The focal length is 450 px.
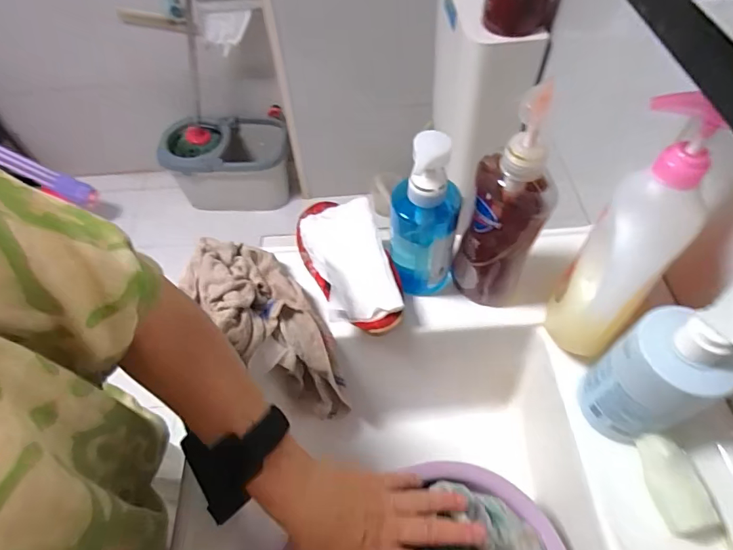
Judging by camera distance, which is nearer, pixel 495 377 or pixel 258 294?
pixel 258 294

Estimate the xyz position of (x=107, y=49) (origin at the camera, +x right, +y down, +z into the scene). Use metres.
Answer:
(-0.793, -0.691, 1.382)

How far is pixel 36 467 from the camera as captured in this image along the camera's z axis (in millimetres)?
213

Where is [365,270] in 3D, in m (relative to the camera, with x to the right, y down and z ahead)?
(-0.001, -0.004, 0.484)

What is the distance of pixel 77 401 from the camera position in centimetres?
26.0

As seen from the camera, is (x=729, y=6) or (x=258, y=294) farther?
(x=258, y=294)

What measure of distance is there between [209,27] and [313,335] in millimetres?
1182

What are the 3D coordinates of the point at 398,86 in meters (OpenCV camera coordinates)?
(0.098, -0.576, 1.377)

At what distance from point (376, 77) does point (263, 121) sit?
0.457 metres

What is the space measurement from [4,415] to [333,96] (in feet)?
4.744

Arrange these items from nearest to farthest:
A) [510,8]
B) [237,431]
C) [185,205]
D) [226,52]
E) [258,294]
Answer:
[237,431] → [258,294] → [510,8] → [226,52] → [185,205]

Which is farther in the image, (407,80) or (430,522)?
(407,80)

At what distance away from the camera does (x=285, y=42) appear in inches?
54.22

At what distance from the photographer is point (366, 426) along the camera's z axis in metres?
0.561

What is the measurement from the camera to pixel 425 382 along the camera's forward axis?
54.1cm

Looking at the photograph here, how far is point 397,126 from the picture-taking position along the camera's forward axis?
4.954ft

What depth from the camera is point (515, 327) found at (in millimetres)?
491

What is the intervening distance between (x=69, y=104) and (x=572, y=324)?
5.425 ft

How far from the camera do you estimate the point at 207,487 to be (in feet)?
1.215

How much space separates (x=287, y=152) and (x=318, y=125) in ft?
0.590

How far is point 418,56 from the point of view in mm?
1246

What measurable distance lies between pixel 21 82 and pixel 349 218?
4.790ft

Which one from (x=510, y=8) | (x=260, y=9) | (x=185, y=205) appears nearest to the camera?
(x=510, y=8)
